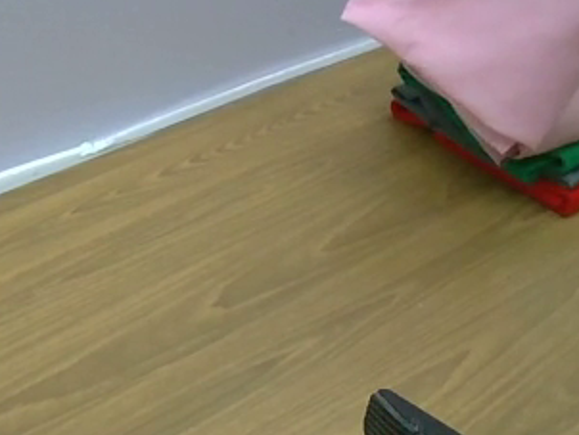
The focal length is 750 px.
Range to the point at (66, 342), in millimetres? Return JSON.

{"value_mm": 537}

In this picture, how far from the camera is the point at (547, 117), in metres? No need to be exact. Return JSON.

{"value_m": 0.60}

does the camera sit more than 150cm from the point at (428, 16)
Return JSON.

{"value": false}

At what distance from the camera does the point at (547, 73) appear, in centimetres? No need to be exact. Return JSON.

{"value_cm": 59}

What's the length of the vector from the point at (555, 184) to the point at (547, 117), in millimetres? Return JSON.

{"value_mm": 85}

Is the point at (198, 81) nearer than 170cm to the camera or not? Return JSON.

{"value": true}

